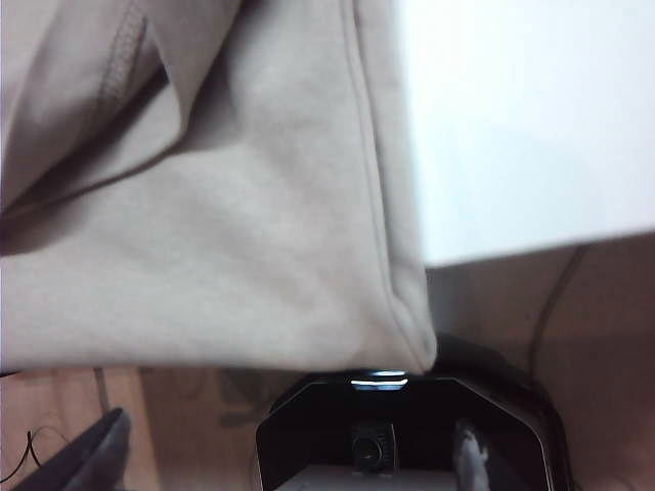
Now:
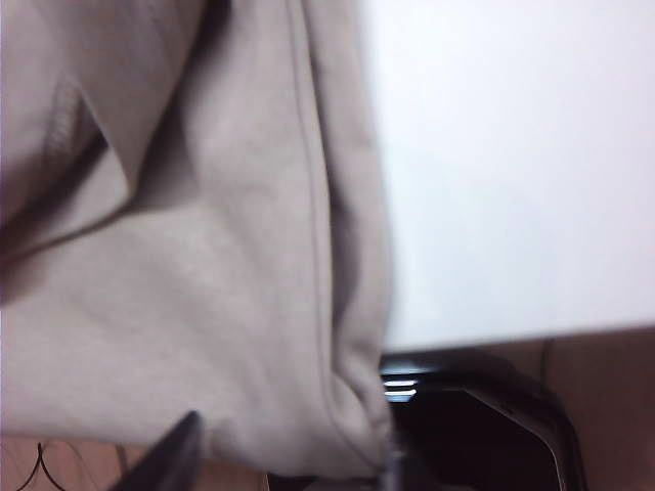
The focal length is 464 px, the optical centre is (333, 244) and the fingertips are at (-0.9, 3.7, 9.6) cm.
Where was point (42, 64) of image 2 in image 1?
[103, 17]
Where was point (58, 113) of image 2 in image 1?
[115, 60]
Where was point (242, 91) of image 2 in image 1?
[293, 39]
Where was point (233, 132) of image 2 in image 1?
[286, 75]
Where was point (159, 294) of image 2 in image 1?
[199, 225]
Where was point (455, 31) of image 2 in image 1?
out of view
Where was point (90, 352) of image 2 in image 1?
[130, 284]
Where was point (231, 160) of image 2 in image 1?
[284, 99]
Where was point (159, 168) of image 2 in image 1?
[203, 112]
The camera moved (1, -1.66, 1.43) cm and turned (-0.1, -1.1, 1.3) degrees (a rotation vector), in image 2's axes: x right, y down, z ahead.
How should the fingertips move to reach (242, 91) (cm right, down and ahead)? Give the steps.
Same point in image 1: (293, 39)
Lens distortion: small
Without the rotation = (293, 39) rotated by (0.1, 1.1, -1.3) degrees = (297, 39)
Shift in x = 297 - 242 = 55 px
Pixels from centre = 297 - 333 = -36 px
Depth = (focal length * move right - pixels from centre * move ahead) / shift = (464 * 1 - (-36) * 1.43) / 55 = (464 - (-51.48)) / 55 = 515.48 / 55 = 9.4 cm
Right of the camera = (x - centre x) * depth / focal length = (242 - 333) * 9.4 / 464 = -1.8 cm
Down from the camera = (y - centre y) * depth / focal length = (91 - 244) * 9.4 / 464 = -3.1 cm
Offset = (right, down, depth) - fingertips = (-1.8, -3.1, 9.4) - (-0.9, 3.7, 9.6) = (-0.9, -6.8, -0.2) cm
If I closed now, would that point be between the fingertips? no
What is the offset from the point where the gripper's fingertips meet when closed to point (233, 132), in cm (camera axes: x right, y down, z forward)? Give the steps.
Same point in image 1: (286, 75)
Lens distortion: small
Without the rotation = (286, 75) rotated by (0.1, 1.1, -1.3) degrees = (291, 75)
Shift in x = 291 - 233 = 58 px
Pixels from centre = 291 - 333 = -42 px
Depth = (focal length * move right - pixels from centre * move ahead) / shift = (464 * 1 - (-42) * 1.43) / 58 = (464 - (-60.06)) / 58 = 524.06 / 58 = 9.0 cm
Right of the camera = (x - centre x) * depth / focal length = (233 - 333) * 9.0 / 464 = -1.9 cm
Down from the camera = (y - centre y) * depth / focal length = (132 - 244) * 9.0 / 464 = -2.2 cm
Offset = (right, down, depth) - fingertips = (-1.9, -2.2, 9.0) - (-0.9, 3.7, 9.6) = (-1.0, -5.9, -0.6) cm
If I closed now, would that point be between the fingertips? no
